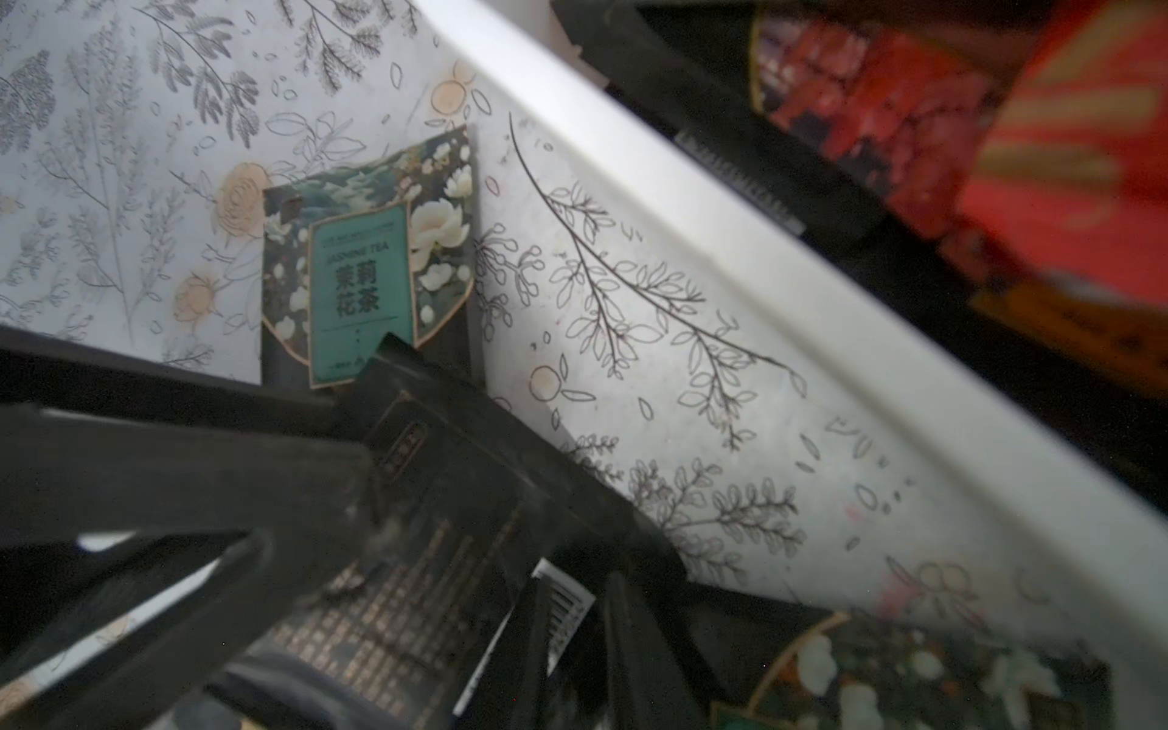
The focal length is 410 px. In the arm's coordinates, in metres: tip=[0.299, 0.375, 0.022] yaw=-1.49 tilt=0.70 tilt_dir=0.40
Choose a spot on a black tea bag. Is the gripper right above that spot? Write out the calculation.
Black tea bag: pixel (443, 524)
Where the gripper would land: (581, 598)
Error right in the picture ≈ -0.032 m
Error up in the picture ≈ 0.015 m
Picture right, in the arm's axes = (cos(yaw), sin(yaw)) = (cos(-1.49), sin(-1.49)) = (0.081, -0.997)
Picture up, in the arm's axes = (-sin(yaw), cos(yaw)) = (0.997, 0.081)
Move = error right × picture right + error up × picture up = -0.032 × (0.081, -0.997) + 0.015 × (0.997, 0.081) = (0.012, 0.033) m
Target = tip + move = (0.299, 0.375) + (0.012, 0.033) = (0.311, 0.408) m
Length of the move = √(0.012² + 0.033²) = 0.035 m
Lined up (within 0.02 m)? 0.035 ≥ 0.02, so no
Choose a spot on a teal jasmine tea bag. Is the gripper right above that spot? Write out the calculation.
Teal jasmine tea bag: pixel (372, 278)
Where the gripper would land: (581, 598)
Error right in the picture ≈ -0.065 m
Error up in the picture ≈ 0.078 m
Picture right, in the arm's axes = (cos(yaw), sin(yaw)) = (cos(-1.49), sin(-1.49)) = (0.081, -0.997)
Picture up, in the arm's axes = (-sin(yaw), cos(yaw)) = (0.997, 0.081)
Move = error right × picture right + error up × picture up = -0.065 × (0.081, -0.997) + 0.078 × (0.997, 0.081) = (0.073, 0.071) m
Target = tip + move = (0.299, 0.375) + (0.073, 0.071) = (0.372, 0.446) m
Length of the move = √(0.073² + 0.071²) = 0.102 m
Lined up (within 0.02 m)? 0.102 ≥ 0.02, so no
